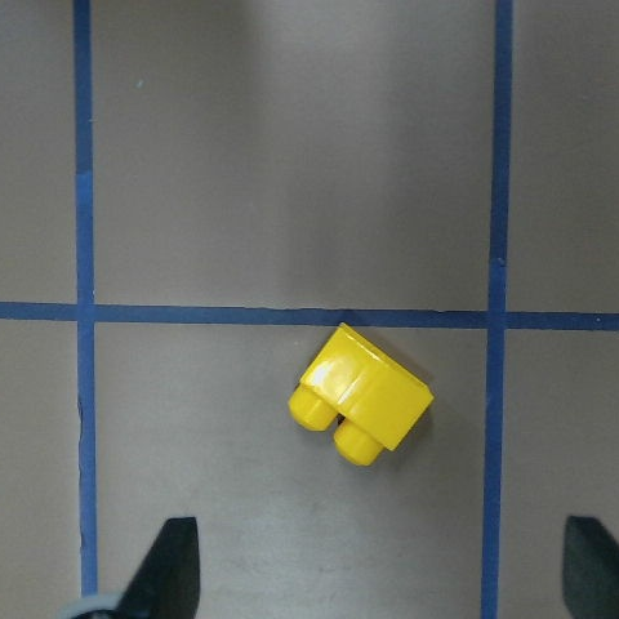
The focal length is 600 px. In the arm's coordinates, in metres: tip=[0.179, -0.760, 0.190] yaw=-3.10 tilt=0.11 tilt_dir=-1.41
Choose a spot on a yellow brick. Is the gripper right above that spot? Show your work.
Yellow brick: at (361, 397)
Spot straight below the gripper: (369, 417)
Offset right in the image ≈ -0.004 m
Offset up in the image ≈ 0.011 m
Image right, in the arm's axes = (cos(yaw), sin(yaw)) = (cos(-3.10), sin(-3.10)) = (-0.999, -0.042)
Image up, in the arm's axes = (-sin(yaw), cos(yaw)) = (0.042, -0.999)
Move = offset right × image right + offset up × image up = -0.004 × (-0.999, -0.042) + 0.011 × (0.042, -0.999) = (0.004, -0.011) m
New position = tip + move = (0.179, -0.760) + (0.004, -0.011) = (0.183, -0.771) m
Length of the move = √(0.004² + (-0.011)²) = 0.012 m
Lined up (within 0.02 m)? 0.012 < 0.02, so yes
